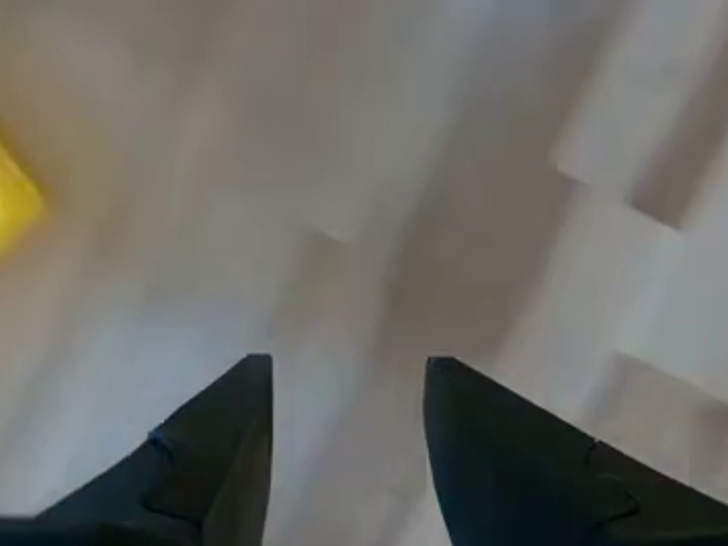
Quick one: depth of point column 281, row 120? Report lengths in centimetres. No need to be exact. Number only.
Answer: 20
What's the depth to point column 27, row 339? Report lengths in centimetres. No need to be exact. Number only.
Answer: 21
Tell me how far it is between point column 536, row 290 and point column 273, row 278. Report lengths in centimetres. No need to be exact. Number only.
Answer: 8
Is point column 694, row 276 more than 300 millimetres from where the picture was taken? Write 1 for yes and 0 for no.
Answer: 0
